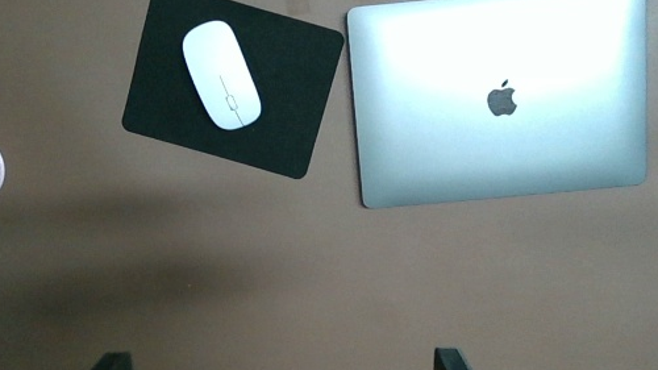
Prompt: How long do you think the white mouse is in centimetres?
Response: 11.0 cm

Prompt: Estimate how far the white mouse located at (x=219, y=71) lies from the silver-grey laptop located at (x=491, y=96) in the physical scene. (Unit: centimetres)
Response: 28.1 cm

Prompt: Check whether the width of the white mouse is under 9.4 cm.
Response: yes

